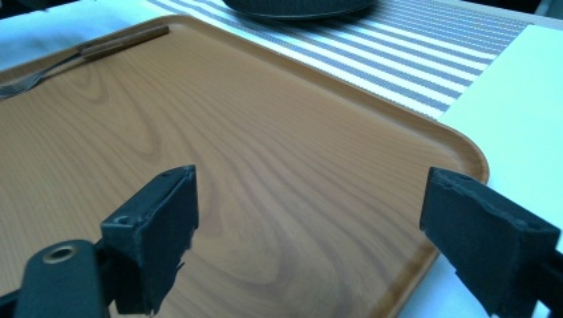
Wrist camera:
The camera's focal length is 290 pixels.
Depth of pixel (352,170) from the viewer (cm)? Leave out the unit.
17.8
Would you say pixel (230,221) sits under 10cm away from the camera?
no
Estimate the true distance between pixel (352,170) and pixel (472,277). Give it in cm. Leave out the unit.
10.4
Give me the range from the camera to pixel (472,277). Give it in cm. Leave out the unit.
7.7
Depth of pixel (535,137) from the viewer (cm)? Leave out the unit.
19.2
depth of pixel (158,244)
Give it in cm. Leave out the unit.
6.9
